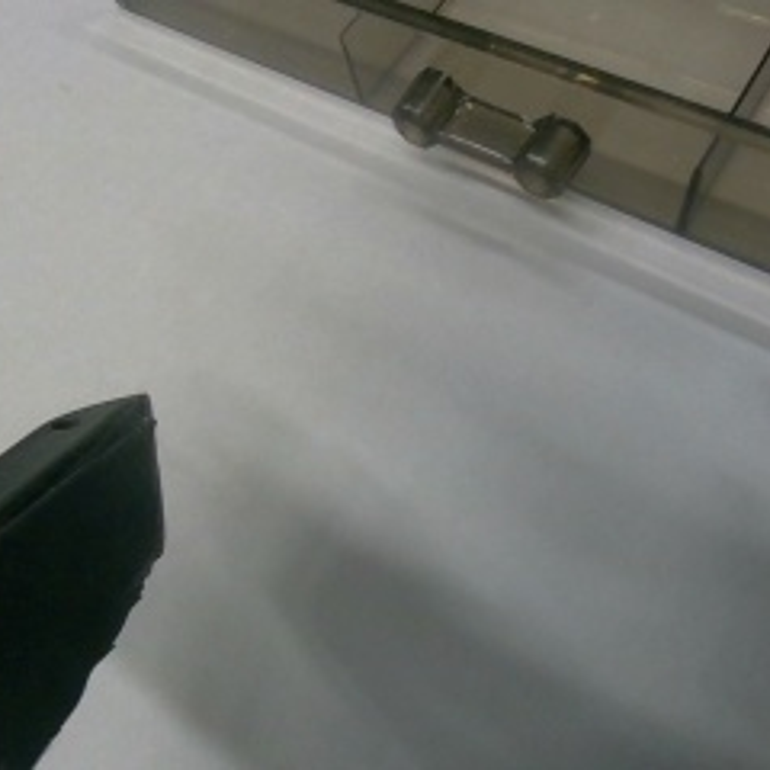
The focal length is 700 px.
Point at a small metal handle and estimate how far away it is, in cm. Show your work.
Pixel: (543, 149)
Endpoints: (404, 95), (578, 168)
Span in the image = √((578 − 404)² + (168 − 95)²) = 189 px
True span ≈ 3.4 cm
Depth = focal length × true span / span in the image = 700 × 3.4 / 189 = 12.6 cm
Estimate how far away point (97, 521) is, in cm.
7.0
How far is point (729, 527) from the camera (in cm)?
10.6
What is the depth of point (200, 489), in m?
0.122
